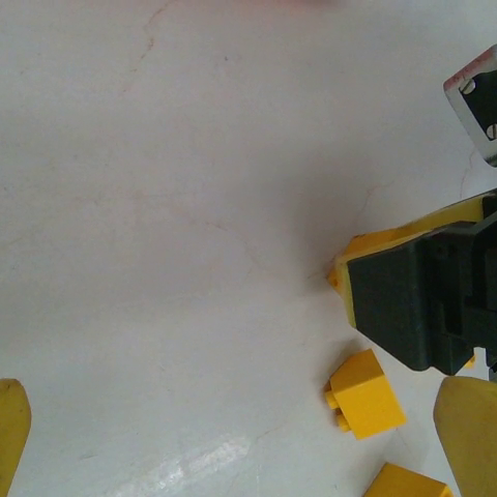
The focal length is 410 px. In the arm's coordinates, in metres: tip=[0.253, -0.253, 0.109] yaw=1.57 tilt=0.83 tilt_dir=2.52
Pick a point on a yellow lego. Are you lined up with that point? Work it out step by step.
Yellow lego: pixel (360, 393)
Spot straight below the gripper: (111, 367)
Offset right in the image ≈ 0.127 m
Offset up in the image ≈ -0.019 m
Image right, in the arm's axes = (cos(yaw), sin(yaw)) = (cos(1.57), sin(1.57)) = (0.001, 1.000)
Image up, in the arm's axes = (-sin(yaw), cos(yaw)) = (-1.000, 0.001)
Move = offset right × image right + offset up × image up = 0.127 × (0.001, 1.000) + (-0.019) × (-1.000, 0.001) = (0.019, 0.127) m
Goal = tip + move = (0.253, -0.253) + (0.019, 0.127) = (0.272, -0.126) m
Length of the move = √(0.019² + 0.127²) = 0.128 m
Lined up (within 0.02 m)? 0.128 ≥ 0.02, so no
